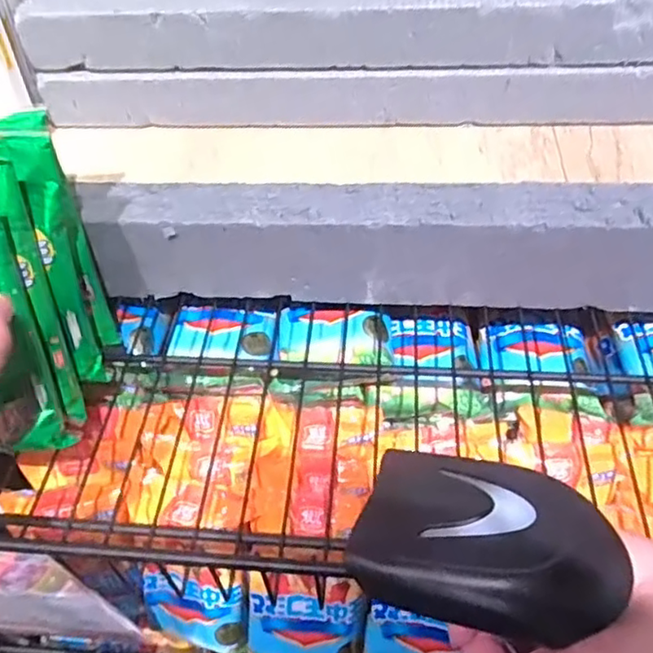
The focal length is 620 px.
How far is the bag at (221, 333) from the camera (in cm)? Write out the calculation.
Opposite edges: (173, 330), (274, 337)
Physical span ≈ 9.6 cm
Apparent span = √((274 - 173)² + (337 - 330)²) = 101 px
Distance = focal length · physical span / apparent span = 620 · 9.6 / 101 = 58.9 cm
